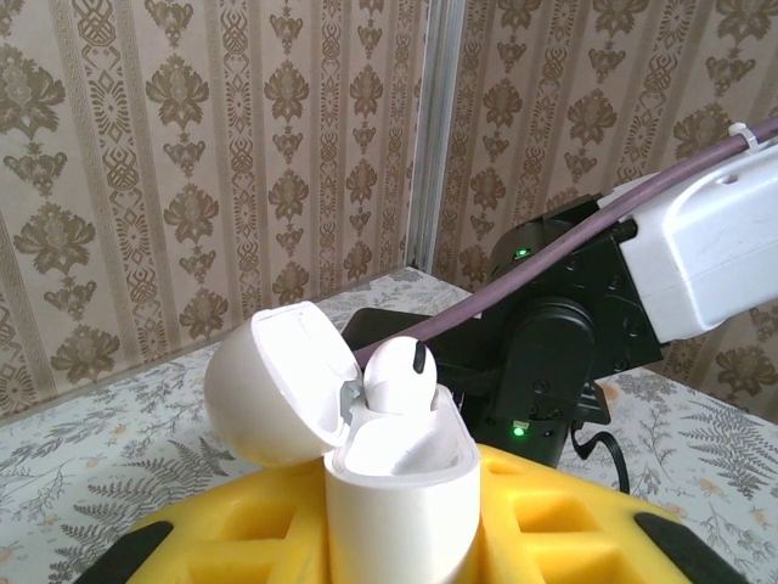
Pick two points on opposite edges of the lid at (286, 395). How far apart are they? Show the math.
Real size ≈ 2.0 cm
Opposite edges: (249, 321), (317, 457)
Size in pixels = √((317 - 249)² + (457 - 321)²) = 152 px
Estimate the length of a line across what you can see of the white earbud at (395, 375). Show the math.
Real size ≈ 1.4 cm
Opposite edges: (365, 375), (435, 375)
Size in pixels = 435 - 365 = 70 px
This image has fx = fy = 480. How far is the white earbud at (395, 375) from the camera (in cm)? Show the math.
Distance = focal length × real size / size in pixels = 480 × 1.4 / 70 = 9.6 cm
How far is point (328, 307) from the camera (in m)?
0.709
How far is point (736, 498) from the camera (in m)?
0.445
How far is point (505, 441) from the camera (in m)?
0.226
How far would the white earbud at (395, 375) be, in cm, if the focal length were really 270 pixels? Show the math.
Distance = focal length × real size / size in pixels = 270 × 1.4 / 70 = 5.4 cm
